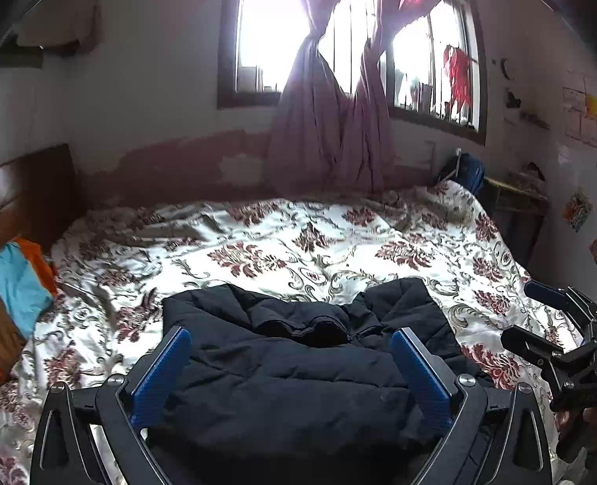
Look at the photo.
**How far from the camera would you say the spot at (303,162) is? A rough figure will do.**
1.15 meters

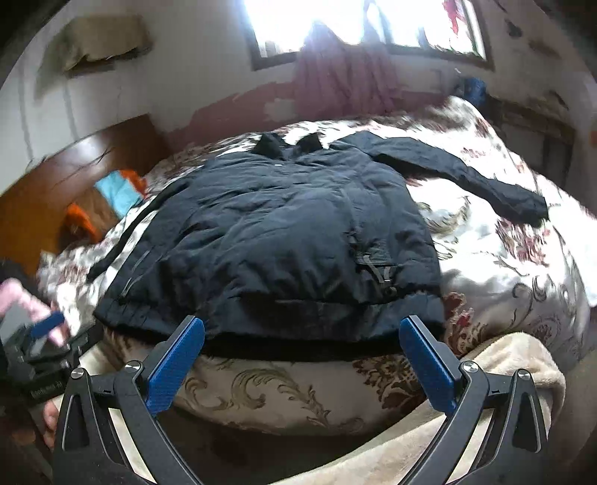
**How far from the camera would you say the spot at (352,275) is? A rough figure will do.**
0.23 meters

